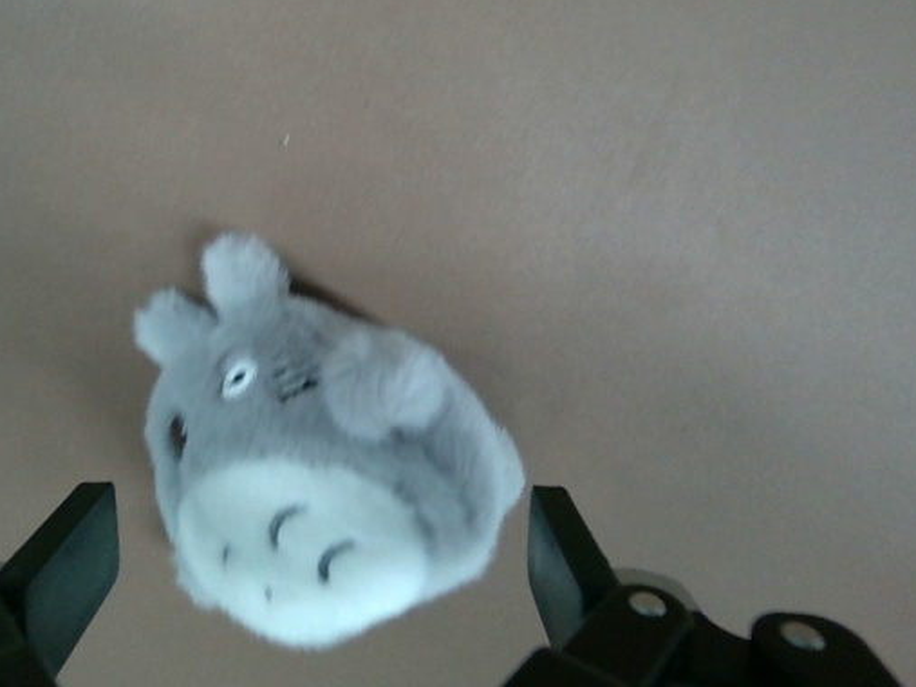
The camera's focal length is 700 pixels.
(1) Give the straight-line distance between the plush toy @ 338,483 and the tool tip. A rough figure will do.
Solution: about 2 centimetres
